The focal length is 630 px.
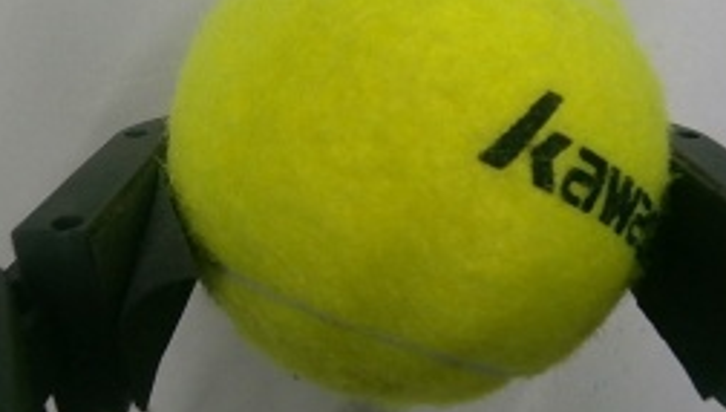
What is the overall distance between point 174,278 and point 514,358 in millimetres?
44

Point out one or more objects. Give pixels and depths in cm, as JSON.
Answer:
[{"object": "yellow tennis ball", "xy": [419, 154], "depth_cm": 6.9}]

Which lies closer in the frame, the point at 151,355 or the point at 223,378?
the point at 151,355

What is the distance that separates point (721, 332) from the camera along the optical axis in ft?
0.271

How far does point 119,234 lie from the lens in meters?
0.079

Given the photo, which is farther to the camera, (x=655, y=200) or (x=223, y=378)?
(x=223, y=378)

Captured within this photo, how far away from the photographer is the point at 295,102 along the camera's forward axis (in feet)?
0.236

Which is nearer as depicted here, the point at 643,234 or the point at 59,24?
the point at 643,234

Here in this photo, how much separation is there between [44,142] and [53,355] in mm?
55

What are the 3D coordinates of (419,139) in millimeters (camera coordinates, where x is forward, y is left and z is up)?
(69, -6, 7)

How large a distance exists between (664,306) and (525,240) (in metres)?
0.039

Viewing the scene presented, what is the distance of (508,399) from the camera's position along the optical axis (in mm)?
135

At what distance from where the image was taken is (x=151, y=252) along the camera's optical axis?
0.084 meters

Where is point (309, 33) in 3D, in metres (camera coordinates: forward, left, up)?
(0.073, 0.006, 0.020)

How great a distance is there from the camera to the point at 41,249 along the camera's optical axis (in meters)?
0.072

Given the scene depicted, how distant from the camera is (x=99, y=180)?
0.085m

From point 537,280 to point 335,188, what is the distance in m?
0.026

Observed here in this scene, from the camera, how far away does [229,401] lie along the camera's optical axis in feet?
0.427
